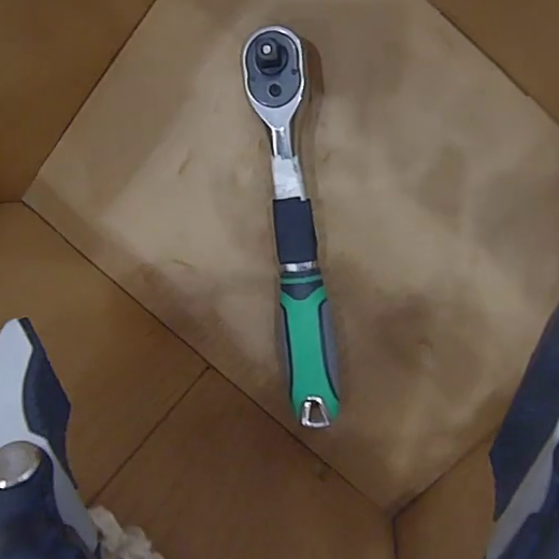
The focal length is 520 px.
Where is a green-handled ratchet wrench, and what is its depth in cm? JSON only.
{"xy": [275, 63], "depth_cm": 24.8}
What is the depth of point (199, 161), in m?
0.285
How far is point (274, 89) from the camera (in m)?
0.253
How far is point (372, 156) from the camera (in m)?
0.277
